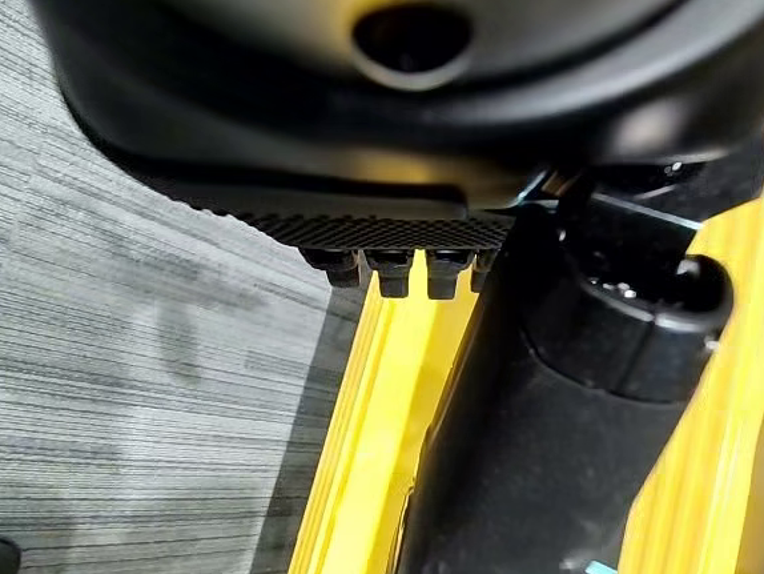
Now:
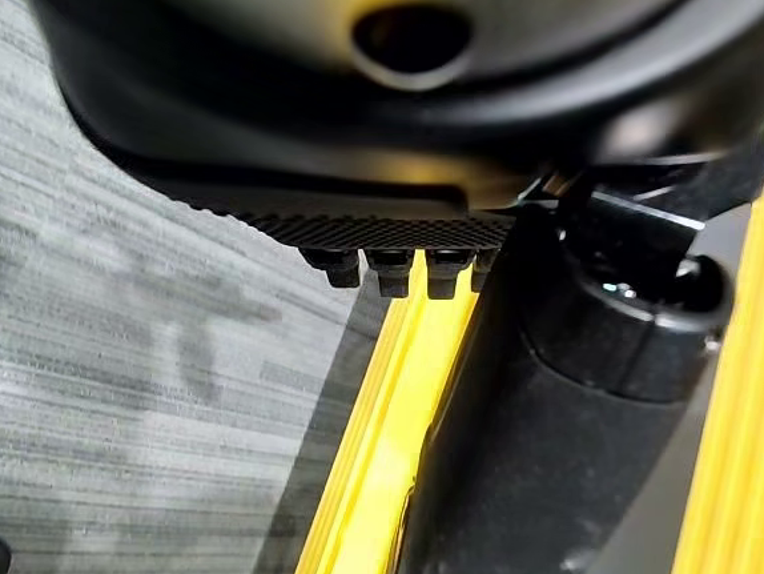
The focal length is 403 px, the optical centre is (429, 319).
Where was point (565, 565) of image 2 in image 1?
on the gripper
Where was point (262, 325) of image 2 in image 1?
[244, 316]
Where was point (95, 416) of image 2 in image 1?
[86, 415]
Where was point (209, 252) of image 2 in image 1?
[185, 247]
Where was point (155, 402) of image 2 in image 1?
[144, 398]
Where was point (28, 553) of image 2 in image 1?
[37, 549]
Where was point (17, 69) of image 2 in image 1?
out of view
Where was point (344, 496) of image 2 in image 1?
[336, 475]
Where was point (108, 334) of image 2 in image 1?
[91, 336]
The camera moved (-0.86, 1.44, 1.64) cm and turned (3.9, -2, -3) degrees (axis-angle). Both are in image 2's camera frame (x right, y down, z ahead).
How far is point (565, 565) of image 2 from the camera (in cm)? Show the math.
Match in image 1: it moves with the camera, so can't triangulate
Estimated depth ≈ 7.4 cm
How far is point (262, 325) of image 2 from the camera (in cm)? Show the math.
Match in image 1: (244, 316)
Lens distortion: small
Corrected for the turn = (244, 316) rotated by (-3.9, 2, 3) degrees = (260, 334)
Parallax in y = 334 − 325 = 9 px, too small to triangulate
Estimated depth ≈ 57.3 cm
